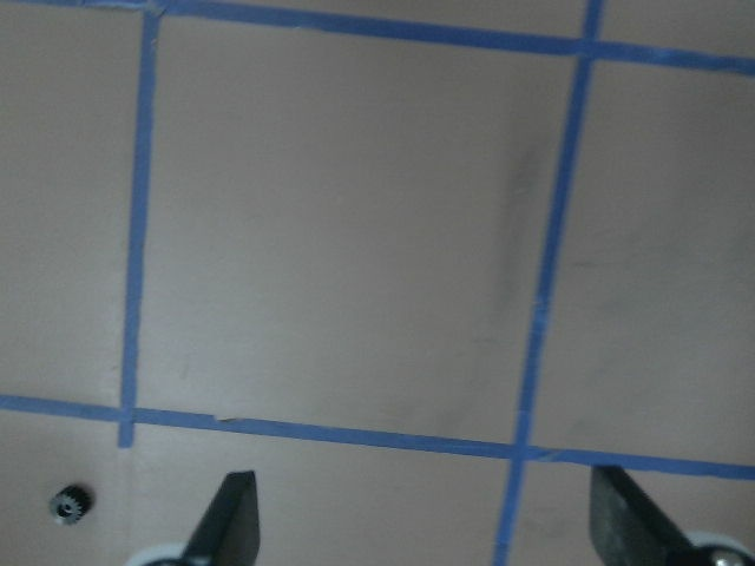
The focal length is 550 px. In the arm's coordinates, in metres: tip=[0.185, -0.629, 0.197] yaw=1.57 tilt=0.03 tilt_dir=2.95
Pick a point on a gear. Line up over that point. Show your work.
Gear: pixel (69, 506)
Going straight down, the gripper lands at: (397, 346)
Offset right in the image ≈ -0.226 m
Offset up in the image ≈ -0.105 m
Image right, in the arm's axes = (cos(yaw), sin(yaw)) = (cos(1.57), sin(1.57)) = (0.001, 1.000)
Image up, in the arm's axes = (-sin(yaw), cos(yaw)) = (-1.000, 0.001)
Move = offset right * image right + offset up * image up = -0.226 * (0.001, 1.000) + (-0.105) * (-1.000, 0.001) = (0.105, -0.226) m
Target = tip + move = (0.185, -0.629) + (0.105, -0.226) = (0.290, -0.855) m
Distance to move = sqrt(0.105^2 + (-0.226)^2) = 0.249 m
Lined up before the move (within 0.02 m)? 0.249 >= 0.02, so no
